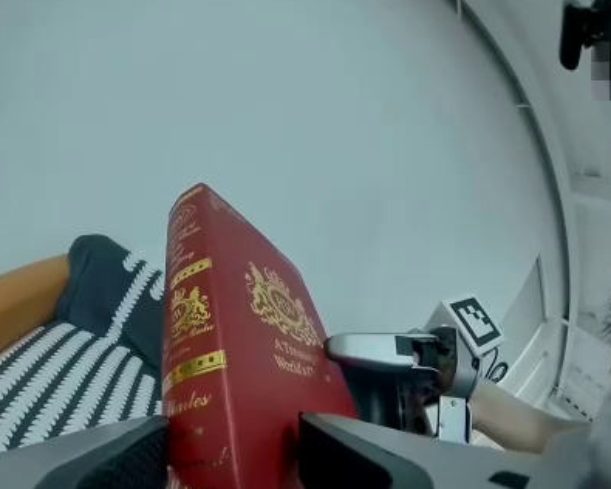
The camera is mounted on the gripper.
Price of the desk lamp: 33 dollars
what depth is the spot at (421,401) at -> about 196 mm
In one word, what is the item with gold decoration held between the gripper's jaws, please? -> Book
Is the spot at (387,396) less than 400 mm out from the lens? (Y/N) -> Y
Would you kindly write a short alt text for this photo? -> A robotic gripper holds a red hardback with gold lettering in front of a pale wall, with striped fabric to the left.
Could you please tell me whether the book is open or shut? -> The book is shut.
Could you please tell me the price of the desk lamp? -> The desk lamp costs 33 dollars.
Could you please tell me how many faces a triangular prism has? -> A triangular prism has five faces.
